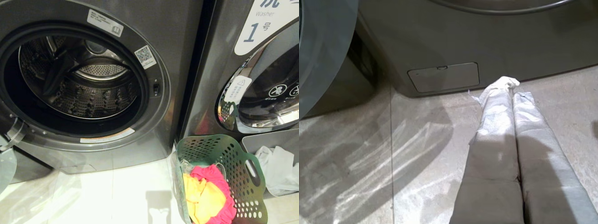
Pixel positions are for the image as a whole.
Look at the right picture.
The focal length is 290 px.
In this image, the depth of the floor tiles near (331, 164) is roughly seventy-seven centimetres.
The camera sees pixel (424, 153) at a depth of seventy-four centimetres.
From where the picture was taken, pixel (339, 150) is about seventy-eight centimetres away.
Along the camera's viewing axis, pixel (554, 56) is sixty-seven centimetres out.
Looking at pixel (454, 15) and pixel (359, 134), the one further back is pixel (359, 134).
